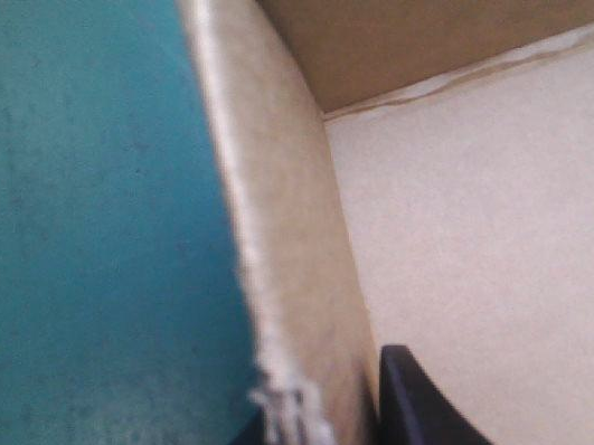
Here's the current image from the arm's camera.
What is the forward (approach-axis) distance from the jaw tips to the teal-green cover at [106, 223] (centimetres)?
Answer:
Around 7.0 centimetres to go.
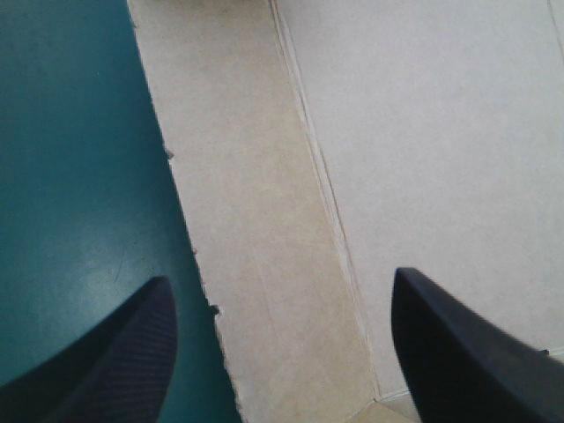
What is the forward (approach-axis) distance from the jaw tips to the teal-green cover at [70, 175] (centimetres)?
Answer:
Around 17.9 centimetres to go.
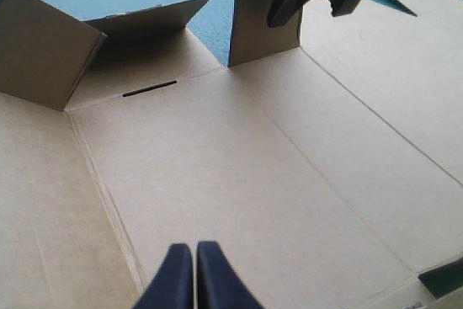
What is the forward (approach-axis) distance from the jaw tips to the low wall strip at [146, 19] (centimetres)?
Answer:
Around 37.3 centimetres to go.
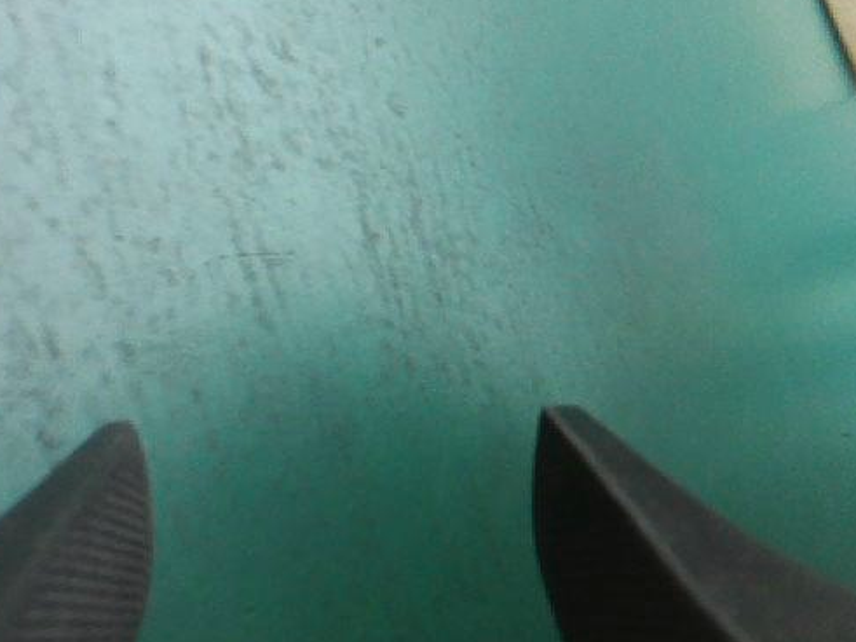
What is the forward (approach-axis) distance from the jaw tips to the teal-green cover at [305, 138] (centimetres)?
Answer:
Around 16.6 centimetres to go.
